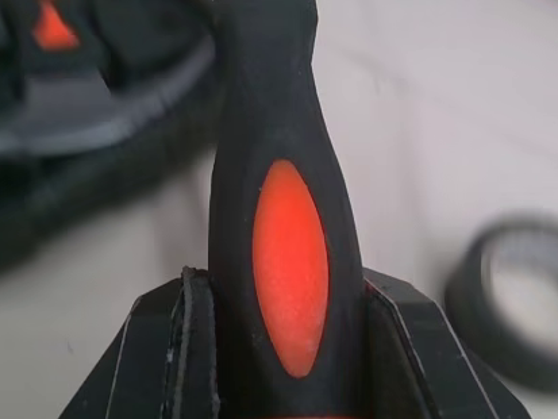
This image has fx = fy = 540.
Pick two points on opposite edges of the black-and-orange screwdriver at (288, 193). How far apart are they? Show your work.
Actual span: about 2.2 cm
Endpoints: (210, 199), (347, 190)
Apparent span = sqrt((347 - 210)^2 + (199 - 190)^2) = 137 px
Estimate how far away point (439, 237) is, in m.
0.163
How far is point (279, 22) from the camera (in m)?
0.098
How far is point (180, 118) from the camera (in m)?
0.168
